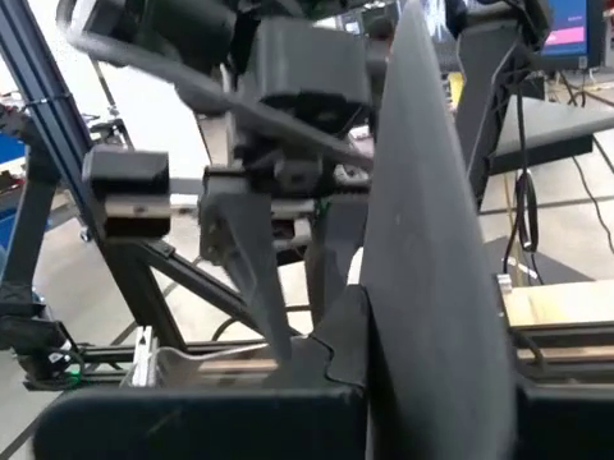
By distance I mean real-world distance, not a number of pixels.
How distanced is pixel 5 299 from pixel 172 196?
556 millimetres

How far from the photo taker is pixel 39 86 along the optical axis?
416 mm

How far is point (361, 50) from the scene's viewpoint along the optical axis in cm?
17.8

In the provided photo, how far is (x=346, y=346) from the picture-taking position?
0.069 meters

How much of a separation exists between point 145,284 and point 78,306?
9.876ft

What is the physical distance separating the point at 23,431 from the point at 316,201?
2.429 m

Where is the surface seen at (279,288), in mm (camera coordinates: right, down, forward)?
(-12, 26, 187)

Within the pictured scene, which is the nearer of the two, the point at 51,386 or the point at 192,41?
the point at 192,41

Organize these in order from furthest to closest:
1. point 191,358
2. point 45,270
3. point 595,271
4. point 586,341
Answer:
point 45,270, point 595,271, point 191,358, point 586,341

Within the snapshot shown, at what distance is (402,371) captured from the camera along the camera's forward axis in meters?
0.067

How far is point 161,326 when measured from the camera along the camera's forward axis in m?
0.525

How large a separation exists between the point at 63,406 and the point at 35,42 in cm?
47.7

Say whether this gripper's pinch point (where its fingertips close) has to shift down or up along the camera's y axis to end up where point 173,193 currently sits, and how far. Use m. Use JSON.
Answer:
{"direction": "up", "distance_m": 0.037}

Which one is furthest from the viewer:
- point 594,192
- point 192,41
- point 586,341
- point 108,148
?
point 594,192

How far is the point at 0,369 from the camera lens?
259.6cm

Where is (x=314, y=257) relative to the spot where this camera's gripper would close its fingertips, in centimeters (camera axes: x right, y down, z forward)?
(-1.4, -0.6, 9.8)

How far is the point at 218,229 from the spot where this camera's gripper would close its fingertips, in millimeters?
109

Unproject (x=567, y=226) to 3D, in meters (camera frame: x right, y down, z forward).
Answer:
(1.504, -0.019, 2.302)

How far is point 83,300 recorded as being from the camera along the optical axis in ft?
10.308

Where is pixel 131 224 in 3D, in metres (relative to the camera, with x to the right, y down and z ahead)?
(-0.085, -0.003, 0.208)

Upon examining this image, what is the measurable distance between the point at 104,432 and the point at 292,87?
0.495 feet

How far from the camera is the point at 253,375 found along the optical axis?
1.777ft

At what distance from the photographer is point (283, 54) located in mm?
168

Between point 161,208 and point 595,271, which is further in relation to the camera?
point 595,271

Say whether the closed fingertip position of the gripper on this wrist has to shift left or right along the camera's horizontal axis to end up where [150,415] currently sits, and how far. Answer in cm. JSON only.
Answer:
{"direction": "left", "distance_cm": 3.0}

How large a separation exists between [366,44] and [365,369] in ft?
0.512

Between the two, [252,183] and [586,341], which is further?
[586,341]
